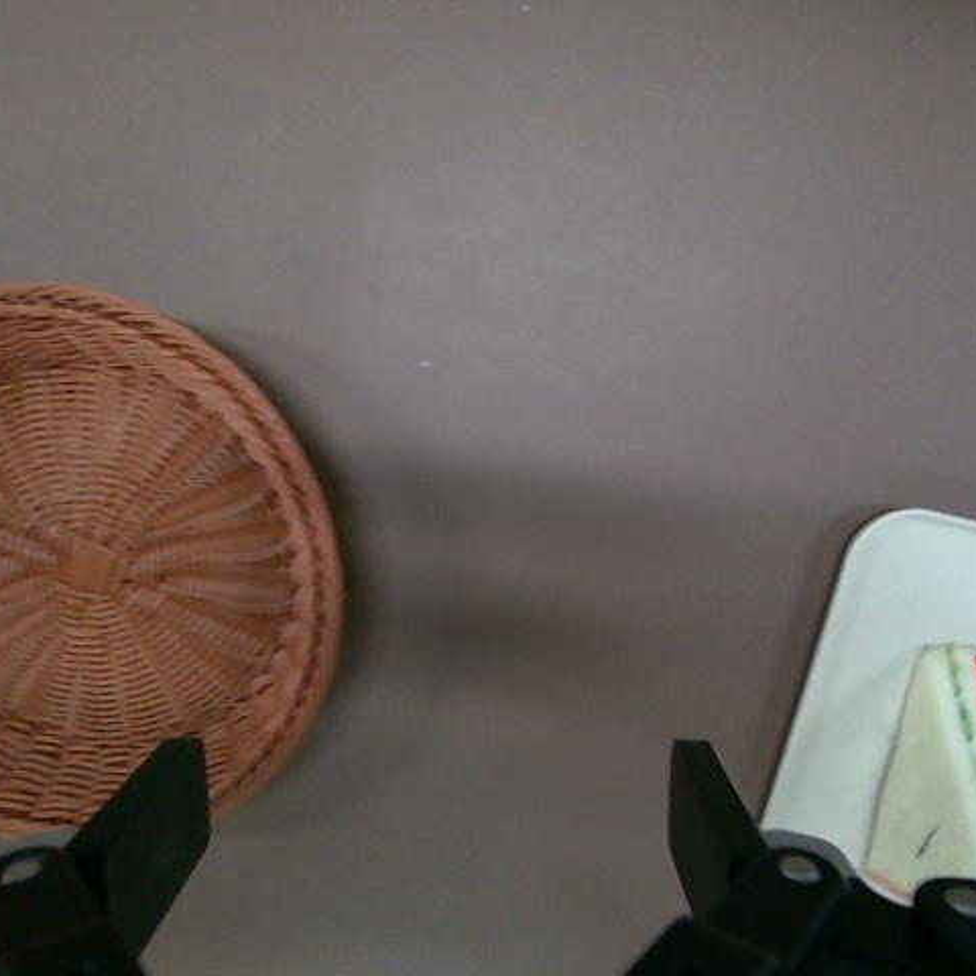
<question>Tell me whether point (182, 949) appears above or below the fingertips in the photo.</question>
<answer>below</answer>
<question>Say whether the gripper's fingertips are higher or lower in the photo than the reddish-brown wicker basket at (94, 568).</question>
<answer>lower</answer>
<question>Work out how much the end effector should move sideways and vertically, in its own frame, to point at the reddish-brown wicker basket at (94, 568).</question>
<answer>left 21.3 cm, down 3.1 cm</answer>
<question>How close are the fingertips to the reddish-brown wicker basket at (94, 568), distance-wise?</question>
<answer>roughly 34.7 cm</answer>
